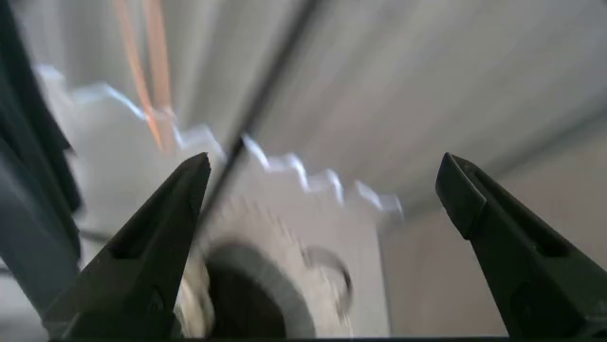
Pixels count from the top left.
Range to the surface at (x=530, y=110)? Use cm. Roughly 109.6 cm
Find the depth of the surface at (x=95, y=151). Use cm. Roughly 106.6 cm
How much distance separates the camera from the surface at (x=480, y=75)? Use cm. Roughly 98.0 cm
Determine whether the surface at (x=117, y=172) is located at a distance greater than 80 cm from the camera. Yes
